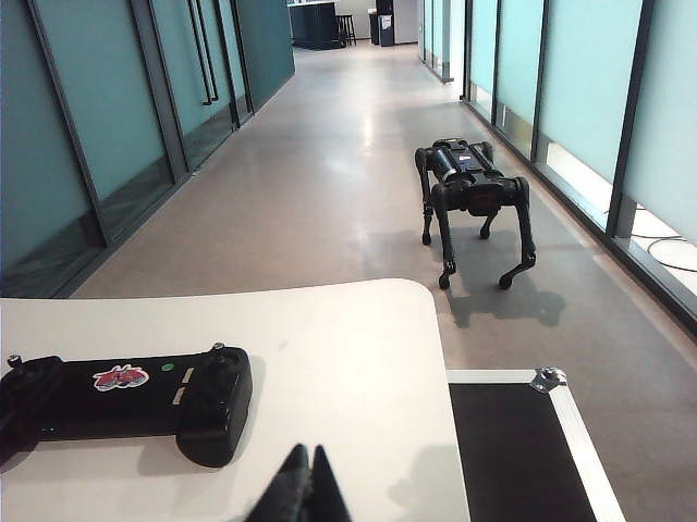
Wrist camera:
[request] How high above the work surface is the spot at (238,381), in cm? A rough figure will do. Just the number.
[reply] 4
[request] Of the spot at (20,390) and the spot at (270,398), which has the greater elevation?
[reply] spot at (20,390)
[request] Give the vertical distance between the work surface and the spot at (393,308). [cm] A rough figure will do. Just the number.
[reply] 0
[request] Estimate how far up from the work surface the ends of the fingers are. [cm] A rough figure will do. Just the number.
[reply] 23
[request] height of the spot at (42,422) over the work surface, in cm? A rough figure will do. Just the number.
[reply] 2
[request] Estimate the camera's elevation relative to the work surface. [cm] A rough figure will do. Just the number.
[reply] 31
